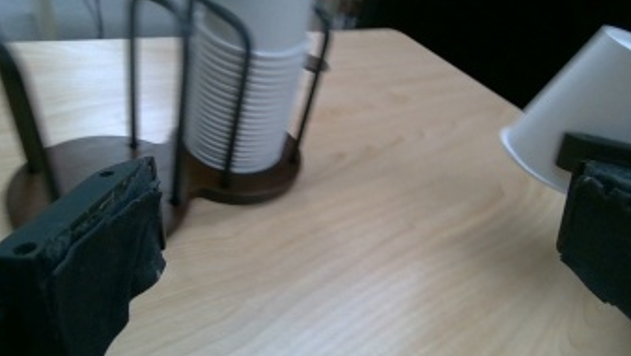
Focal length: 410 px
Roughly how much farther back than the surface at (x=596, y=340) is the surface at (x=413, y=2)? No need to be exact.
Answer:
1096 mm
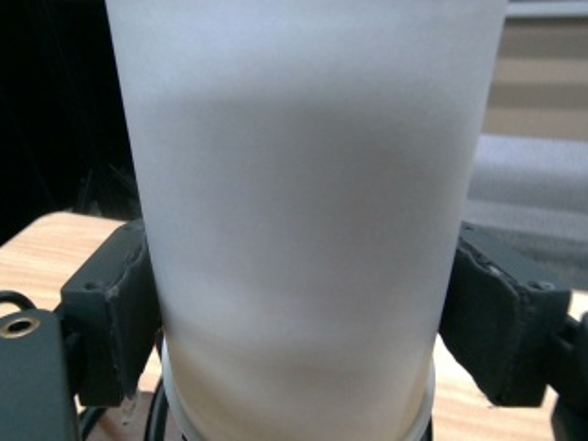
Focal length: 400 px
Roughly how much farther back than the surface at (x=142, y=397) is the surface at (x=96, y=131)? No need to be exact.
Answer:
974 mm
